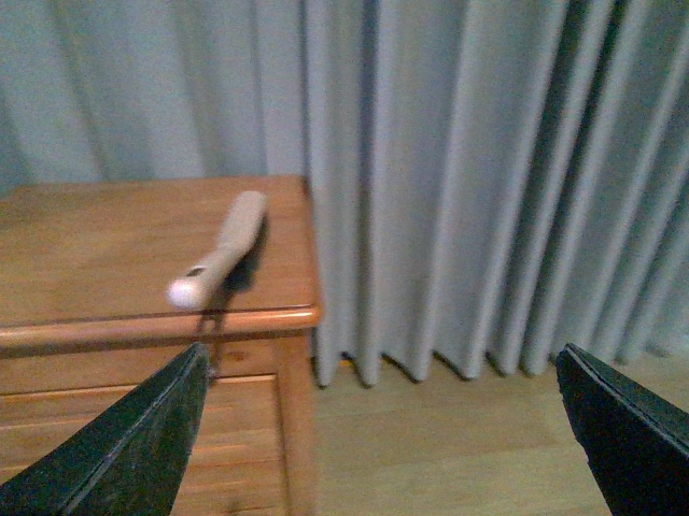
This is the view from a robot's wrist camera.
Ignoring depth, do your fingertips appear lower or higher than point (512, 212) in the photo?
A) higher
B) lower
B)
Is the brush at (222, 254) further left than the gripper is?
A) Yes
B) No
A)
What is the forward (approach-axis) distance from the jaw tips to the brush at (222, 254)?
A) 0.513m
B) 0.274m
B)
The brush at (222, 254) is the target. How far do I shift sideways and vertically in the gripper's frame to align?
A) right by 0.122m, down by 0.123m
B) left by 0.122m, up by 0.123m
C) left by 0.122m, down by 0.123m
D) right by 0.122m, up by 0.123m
C)
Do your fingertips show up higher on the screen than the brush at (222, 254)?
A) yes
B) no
B)
